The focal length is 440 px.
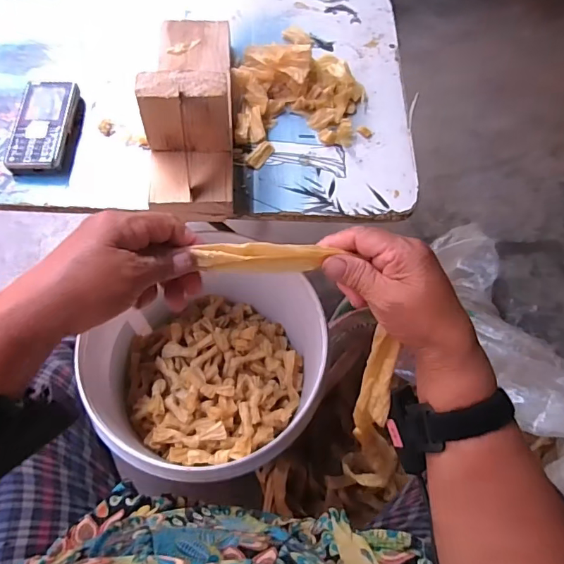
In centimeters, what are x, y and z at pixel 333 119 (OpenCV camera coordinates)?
(6.1, -19.2, 52.0)

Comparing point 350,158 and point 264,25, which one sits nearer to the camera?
point 350,158

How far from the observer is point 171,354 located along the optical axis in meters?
0.660

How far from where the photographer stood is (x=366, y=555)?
39.9 cm

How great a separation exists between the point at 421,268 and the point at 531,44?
59.51 inches

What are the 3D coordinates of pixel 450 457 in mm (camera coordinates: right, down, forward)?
(122, 128, 321)

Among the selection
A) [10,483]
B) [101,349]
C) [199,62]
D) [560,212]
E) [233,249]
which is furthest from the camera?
[560,212]

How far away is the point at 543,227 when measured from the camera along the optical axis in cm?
108.4

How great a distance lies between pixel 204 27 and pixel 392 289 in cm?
42.8

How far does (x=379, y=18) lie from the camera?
0.612 metres

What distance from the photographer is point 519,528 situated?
0.303 m

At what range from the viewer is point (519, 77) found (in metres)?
1.376

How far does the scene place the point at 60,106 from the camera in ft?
1.618

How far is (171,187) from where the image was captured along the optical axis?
0.439 meters

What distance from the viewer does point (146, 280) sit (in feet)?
0.952

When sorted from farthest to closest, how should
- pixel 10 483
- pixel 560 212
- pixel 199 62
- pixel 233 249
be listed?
1. pixel 560 212
2. pixel 199 62
3. pixel 10 483
4. pixel 233 249

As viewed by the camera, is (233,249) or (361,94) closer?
(233,249)

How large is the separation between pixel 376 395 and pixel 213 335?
350mm

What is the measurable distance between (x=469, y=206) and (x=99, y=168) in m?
0.899

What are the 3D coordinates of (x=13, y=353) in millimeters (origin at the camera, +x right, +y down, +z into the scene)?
(-153, 41, 252)

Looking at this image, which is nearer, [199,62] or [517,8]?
[199,62]

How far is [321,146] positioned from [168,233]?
0.271m

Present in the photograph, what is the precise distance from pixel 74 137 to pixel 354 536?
0.514m
